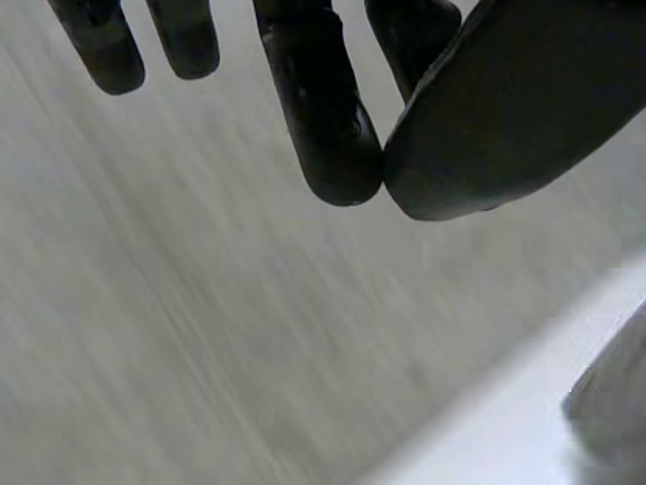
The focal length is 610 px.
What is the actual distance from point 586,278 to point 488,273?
0.18m

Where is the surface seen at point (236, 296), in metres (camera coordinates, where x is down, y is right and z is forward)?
(0.062, -0.097, 0.700)

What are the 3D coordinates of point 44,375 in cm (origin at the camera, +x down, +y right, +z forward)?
(13.0, -27.0, 61.3)

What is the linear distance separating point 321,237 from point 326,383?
6.93 inches

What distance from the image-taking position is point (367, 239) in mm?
779

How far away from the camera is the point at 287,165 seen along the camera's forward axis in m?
0.76

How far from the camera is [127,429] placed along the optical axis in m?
0.63

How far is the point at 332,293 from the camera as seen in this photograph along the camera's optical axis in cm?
74.2

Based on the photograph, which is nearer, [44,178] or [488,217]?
[44,178]

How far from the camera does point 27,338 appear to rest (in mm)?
616

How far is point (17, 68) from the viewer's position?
67.2 cm

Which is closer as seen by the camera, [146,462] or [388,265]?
[146,462]

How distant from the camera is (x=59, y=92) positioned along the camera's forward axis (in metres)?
0.68

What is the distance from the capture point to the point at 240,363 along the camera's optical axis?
68.3 cm

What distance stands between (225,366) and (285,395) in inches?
3.01

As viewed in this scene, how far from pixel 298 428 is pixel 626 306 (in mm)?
479

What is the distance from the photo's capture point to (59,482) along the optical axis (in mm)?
595

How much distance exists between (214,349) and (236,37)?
0.39 meters

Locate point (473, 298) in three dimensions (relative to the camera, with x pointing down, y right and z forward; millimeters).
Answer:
(76, 205, 814)

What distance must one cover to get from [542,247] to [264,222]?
423 millimetres
